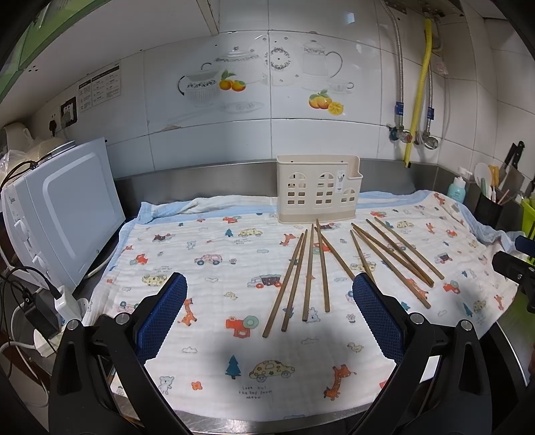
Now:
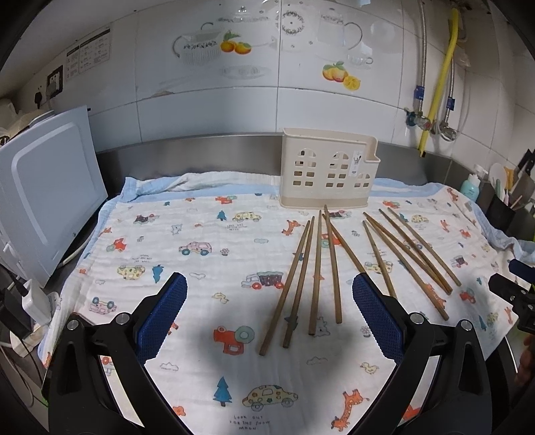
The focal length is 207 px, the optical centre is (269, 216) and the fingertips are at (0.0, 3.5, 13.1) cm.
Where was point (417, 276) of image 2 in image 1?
[399, 273]
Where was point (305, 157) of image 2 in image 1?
[296, 180]
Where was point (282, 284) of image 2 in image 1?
[280, 283]
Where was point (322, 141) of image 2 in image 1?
[309, 165]
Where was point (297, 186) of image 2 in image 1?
[291, 205]
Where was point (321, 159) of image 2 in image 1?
[309, 180]
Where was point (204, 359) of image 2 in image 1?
[219, 342]
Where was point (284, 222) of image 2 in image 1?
[281, 235]
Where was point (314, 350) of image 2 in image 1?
[307, 333]
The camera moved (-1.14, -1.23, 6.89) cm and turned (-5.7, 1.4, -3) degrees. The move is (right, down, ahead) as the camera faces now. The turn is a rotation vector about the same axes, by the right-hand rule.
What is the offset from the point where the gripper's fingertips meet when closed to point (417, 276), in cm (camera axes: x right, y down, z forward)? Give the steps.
In image 1: (399, 273)
Lens distortion: too large to triangulate
Depth by eye: about 24.8 cm
Right of the camera: about 22.7 cm
Down from the camera: about 9.2 cm
From the fingertips = (right, down, depth) - fingertips = (22.7, 9.2, 24.8) - (0.0, 3.5, 13.1) = (22.7, 5.7, 11.7) cm
Between the fingers? no
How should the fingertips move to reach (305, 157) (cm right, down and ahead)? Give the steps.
In image 1: (296, 180)
Lens distortion: too large to triangulate
Depth by eye: about 33.7 cm
Right of the camera: about 6.1 cm
Down from the camera: about -10.0 cm
From the fingertips = (right, down, depth) - fingertips = (6.1, -10.0, 33.7) - (0.0, 3.5, 13.1) = (6.1, -13.5, 20.6) cm
Between the fingers? no
